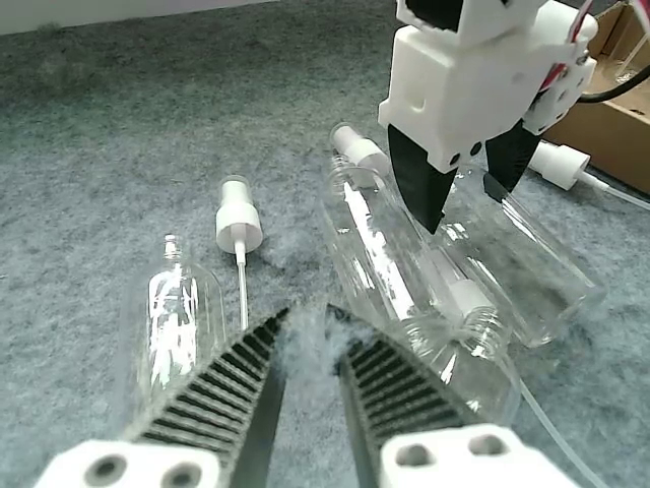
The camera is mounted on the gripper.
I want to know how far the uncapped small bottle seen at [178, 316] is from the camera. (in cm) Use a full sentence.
In this image, the depth of the uncapped small bottle seen at [178, 316] is roughly 20.9 cm.
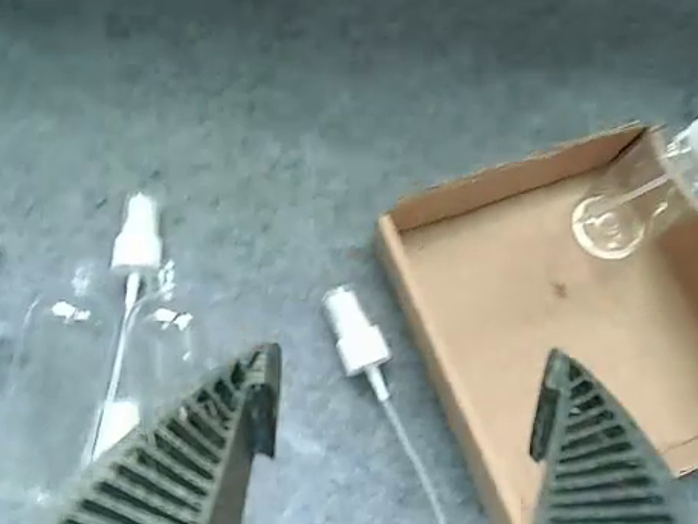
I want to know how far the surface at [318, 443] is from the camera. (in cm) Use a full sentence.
In this image, the depth of the surface at [318, 443] is roughly 33.2 cm.
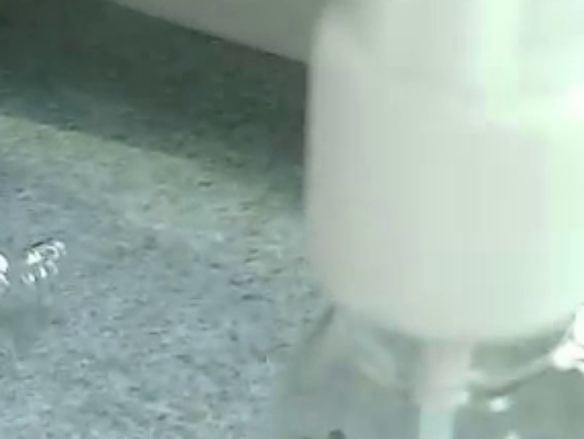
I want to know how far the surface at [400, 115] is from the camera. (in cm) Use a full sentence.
In this image, the depth of the surface at [400, 115] is roughly 7.0 cm.
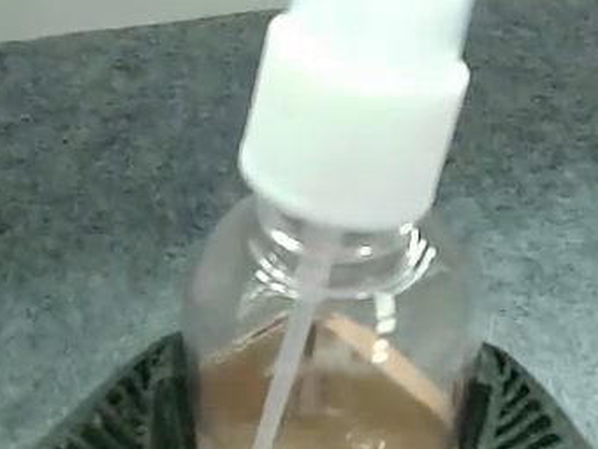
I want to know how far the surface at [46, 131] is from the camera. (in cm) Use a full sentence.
In this image, the depth of the surface at [46, 131] is roughly 24.3 cm.
